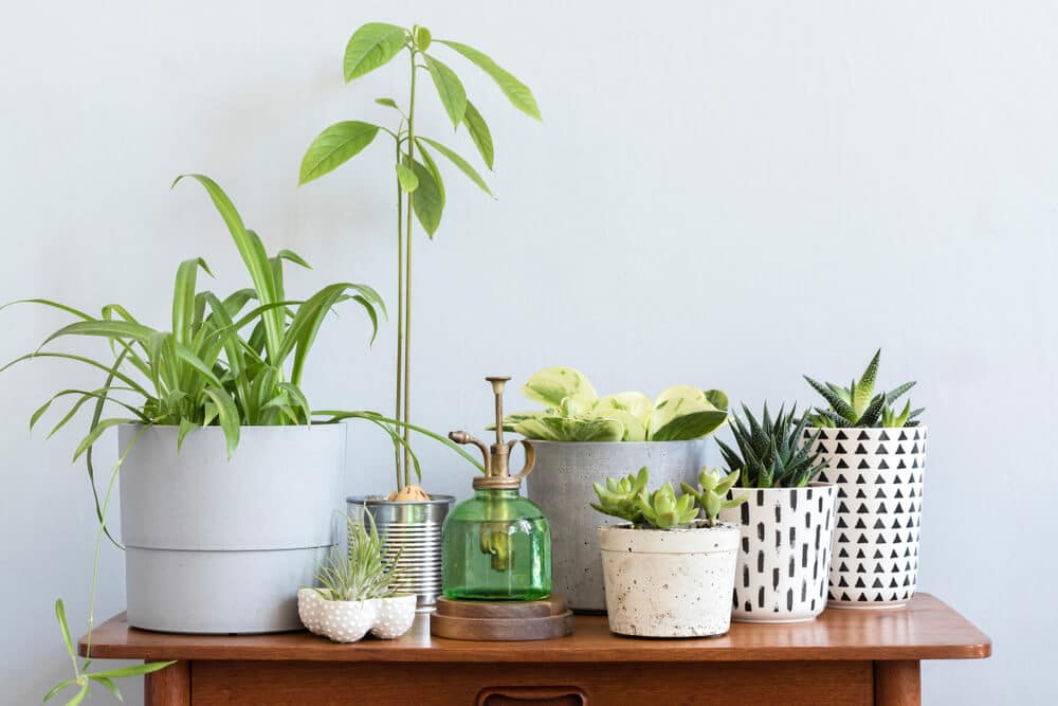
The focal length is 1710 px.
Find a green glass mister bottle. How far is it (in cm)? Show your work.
Position in the image: (496, 527)
Endpoints: (496, 599), (498, 377)
Apparent size = sqrt((498 - 496)**2 + (599 - 377)**2) = 222 px
Actual size ~ 17.1 cm
Distance = focal length * actual size / apparent size = 1710 * 17.1 / 222 = 131.7 cm
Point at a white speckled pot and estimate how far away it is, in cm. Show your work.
Position in the image: (669, 580)
Endpoints: (604, 579), (733, 579)
Apparent size = 733 - 604 = 129 px
Actual size ~ 9.7 cm
Distance = focal length * actual size / apparent size = 1710 * 9.7 / 129 = 128.6 cm
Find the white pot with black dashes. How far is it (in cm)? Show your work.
Position in the image: (782, 551)
Endpoints: (772, 621), (790, 488)
Apparent size = sqrt((790 - 772)**2 + (621 - 488)**2) = 134 px
Actual size ~ 10.6 cm
Distance = focal length * actual size / apparent size = 1710 * 10.6 / 134 = 135.3 cm
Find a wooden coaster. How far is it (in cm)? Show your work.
Position in the image: (502, 619)
Endpoints: (430, 620), (572, 619)
Apparent size = sqrt((572 - 430)**2 + (620 - 619)**2) = 142 px
Actual size ~ 10.8 cm
Distance = focal length * actual size / apparent size = 1710 * 10.8 / 142 = 130.1 cm
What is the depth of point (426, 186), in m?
1.522
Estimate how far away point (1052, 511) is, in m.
1.557
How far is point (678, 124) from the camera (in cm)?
159.0
